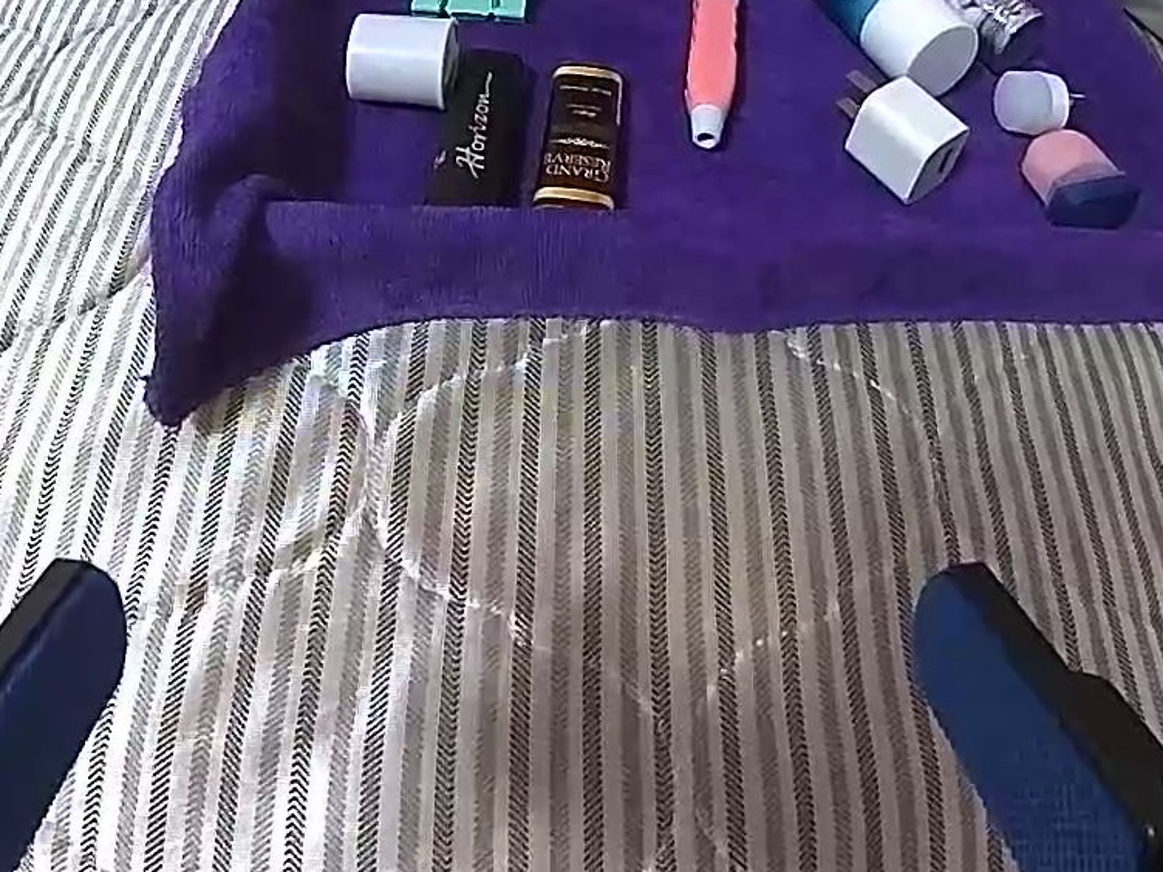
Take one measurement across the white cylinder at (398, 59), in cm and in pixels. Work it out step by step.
Real size ≈ 3.4 cm
Edge pixels: (347, 54), (455, 65)
Size in the image = sqrt((455 - 347)^2 + (65 - 54)^2) = 109 px
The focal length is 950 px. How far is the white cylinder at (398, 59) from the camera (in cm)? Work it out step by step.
Depth = focal length * real size / size in the image = 950 * 3.4 / 109 = 29.6 cm
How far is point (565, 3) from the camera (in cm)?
33.8
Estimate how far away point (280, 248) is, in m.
0.233
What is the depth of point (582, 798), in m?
0.185
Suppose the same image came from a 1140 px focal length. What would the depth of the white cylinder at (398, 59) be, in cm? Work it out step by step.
Depth = focal length * real size / size in the image = 1140 * 3.4 / 109 = 35.6 cm
